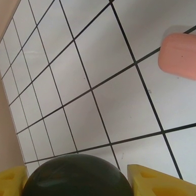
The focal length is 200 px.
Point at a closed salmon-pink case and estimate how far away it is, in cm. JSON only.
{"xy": [190, 56], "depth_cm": 20.4}
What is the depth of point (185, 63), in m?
0.209
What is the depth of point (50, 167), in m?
0.081
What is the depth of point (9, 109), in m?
0.686
